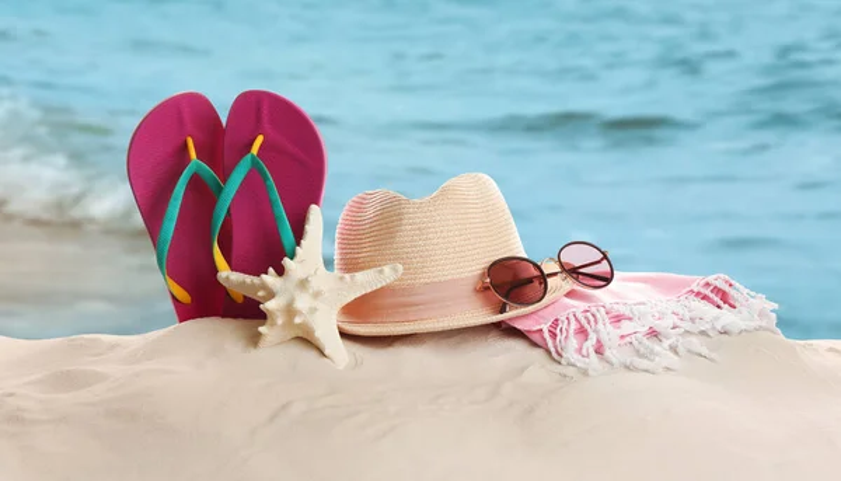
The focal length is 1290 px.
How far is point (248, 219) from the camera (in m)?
1.21
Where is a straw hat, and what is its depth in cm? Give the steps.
Location: (431, 258)
Opposite edges: (338, 269), (520, 241)
Size in pixels = √((520 - 338)² + (269 - 241)²) = 184 px
Physical size ≈ 16.9 cm
Depth = focal length · physical size / size in pixels = 1290 · 16.9 / 184 = 118.5 cm
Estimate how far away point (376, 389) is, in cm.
108.6
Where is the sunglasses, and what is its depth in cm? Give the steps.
Location: (537, 278)
Opposite edges: (477, 289), (609, 261)
Size in pixels = √((609 - 477)² + (289 - 261)²) = 135 px
Physical size ≈ 12.2 cm
Depth = focal length · physical size / size in pixels = 1290 · 12.2 / 135 = 116.6 cm
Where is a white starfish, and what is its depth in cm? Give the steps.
Location: (307, 293)
Opposite edges: (226, 286), (401, 274)
Size in pixels = √((401 - 226)² + (286 - 274)²) = 175 px
Physical size ≈ 15.5 cm
Depth = focal length · physical size / size in pixels = 1290 · 15.5 / 175 = 114.3 cm
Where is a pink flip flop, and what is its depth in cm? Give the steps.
Location: (181, 197)
Opposite edges: (173, 98), (192, 317)
Size in pixels = √((192 - 173)² + (317 - 98)²) = 220 px
Physical size ≈ 20.6 cm
Depth = focal length · physical size / size in pixels = 1290 · 20.6 / 220 = 120.8 cm
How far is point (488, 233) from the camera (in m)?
1.19
